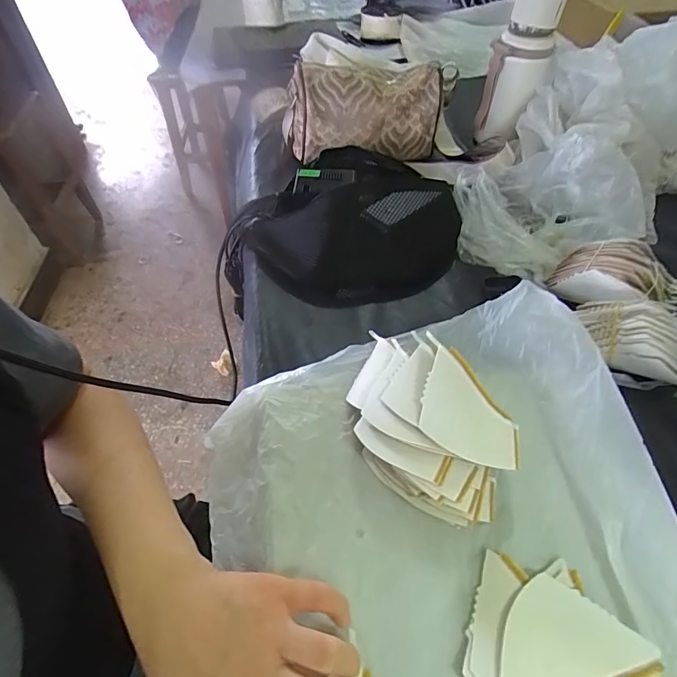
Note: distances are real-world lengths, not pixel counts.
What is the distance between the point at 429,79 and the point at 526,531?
0.614 meters

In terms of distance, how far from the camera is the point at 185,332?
1411 millimetres

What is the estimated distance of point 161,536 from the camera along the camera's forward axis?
0.277 m

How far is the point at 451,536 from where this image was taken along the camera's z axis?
30.8 cm

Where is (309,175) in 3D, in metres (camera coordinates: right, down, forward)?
(-0.037, -0.205, 0.528)

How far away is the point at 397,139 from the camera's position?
65.0 centimetres

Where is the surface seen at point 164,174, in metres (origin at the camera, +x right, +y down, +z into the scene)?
(-0.826, -0.780, 1.996)

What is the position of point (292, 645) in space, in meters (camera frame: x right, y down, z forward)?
(-0.026, 0.170, 0.233)

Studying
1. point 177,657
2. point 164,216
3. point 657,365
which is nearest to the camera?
point 177,657

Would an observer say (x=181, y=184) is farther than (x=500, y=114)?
Yes

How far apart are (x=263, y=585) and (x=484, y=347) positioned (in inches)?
11.31

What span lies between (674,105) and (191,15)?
4.892ft

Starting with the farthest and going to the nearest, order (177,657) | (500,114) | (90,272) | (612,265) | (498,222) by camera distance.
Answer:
(90,272) → (500,114) → (498,222) → (612,265) → (177,657)

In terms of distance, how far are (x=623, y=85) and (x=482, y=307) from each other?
17.89 inches

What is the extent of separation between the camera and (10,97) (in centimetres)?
136.5

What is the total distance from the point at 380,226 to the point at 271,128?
37.9 cm

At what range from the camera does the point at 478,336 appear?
0.423 m

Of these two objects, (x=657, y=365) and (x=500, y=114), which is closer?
(x=657, y=365)

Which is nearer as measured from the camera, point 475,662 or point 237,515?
point 475,662

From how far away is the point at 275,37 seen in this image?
95.6 centimetres

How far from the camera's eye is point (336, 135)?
2.067 ft

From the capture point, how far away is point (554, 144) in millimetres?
538

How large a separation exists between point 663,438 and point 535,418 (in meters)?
0.142
